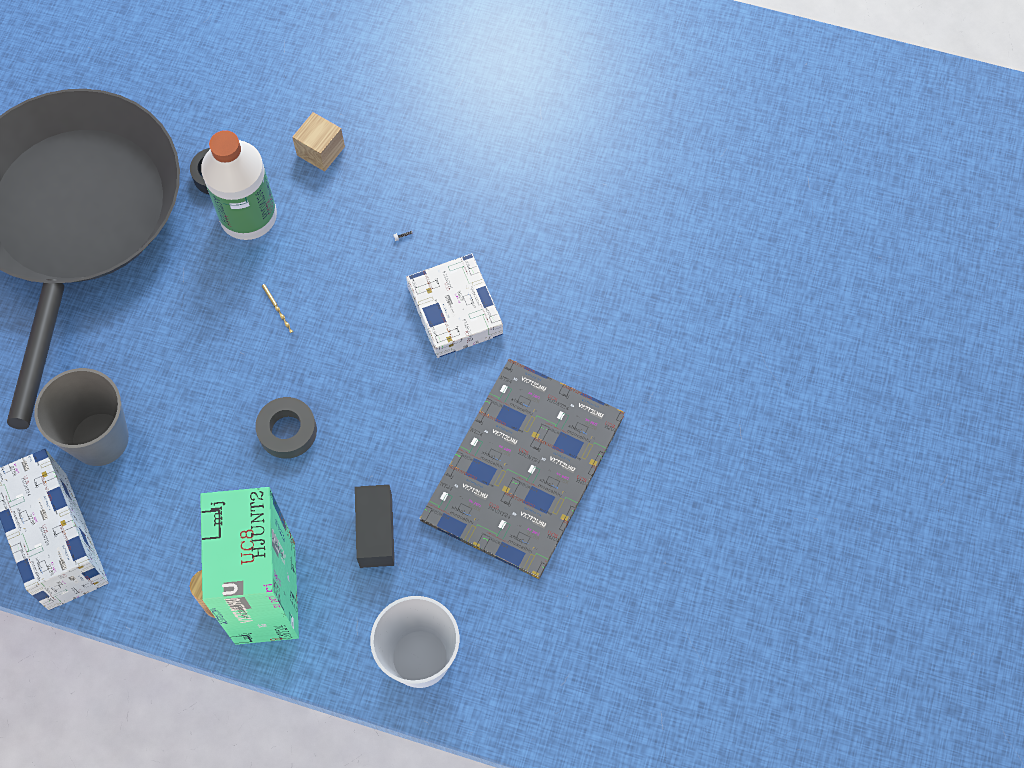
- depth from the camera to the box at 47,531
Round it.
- 1.5 m
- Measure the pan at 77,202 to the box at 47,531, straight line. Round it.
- 0.4 m
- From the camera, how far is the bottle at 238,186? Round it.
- 1.6 m
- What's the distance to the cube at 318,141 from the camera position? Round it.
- 1.7 m
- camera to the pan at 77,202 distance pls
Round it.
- 1.7 m
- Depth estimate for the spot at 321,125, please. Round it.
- 1.7 m
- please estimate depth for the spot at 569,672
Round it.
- 1.5 m
